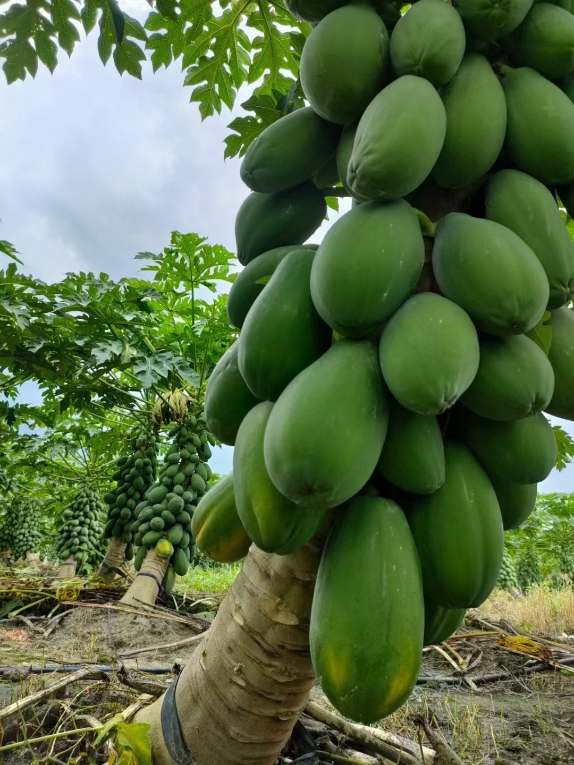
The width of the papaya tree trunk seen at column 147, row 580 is 0.16 m.
